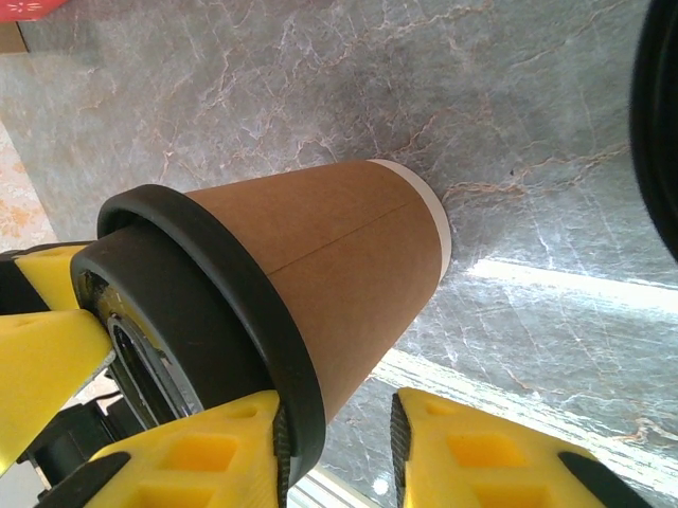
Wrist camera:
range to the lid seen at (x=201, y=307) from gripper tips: 3.9 cm
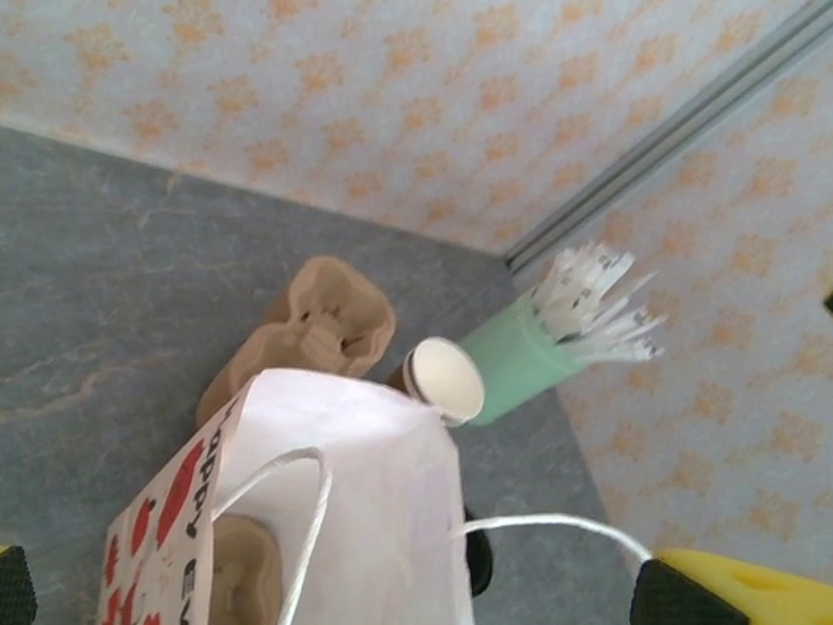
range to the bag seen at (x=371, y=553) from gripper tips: 28.2 cm
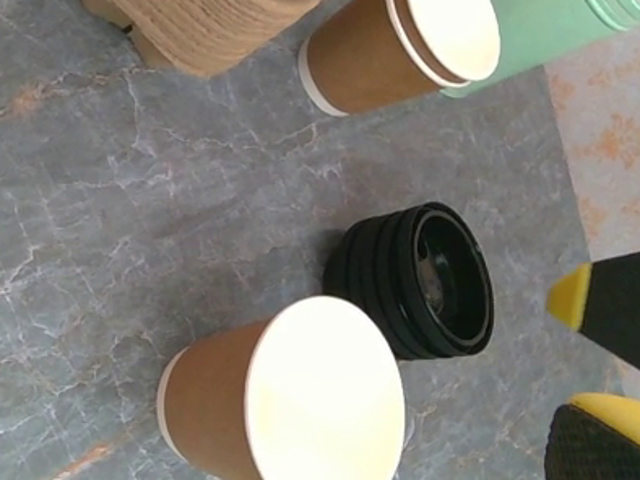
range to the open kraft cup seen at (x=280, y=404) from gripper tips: 15.9 cm
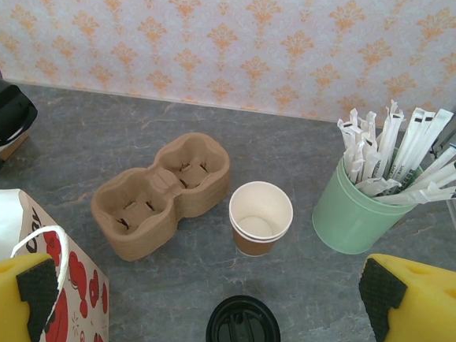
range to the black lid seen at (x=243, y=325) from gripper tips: 35.6 cm
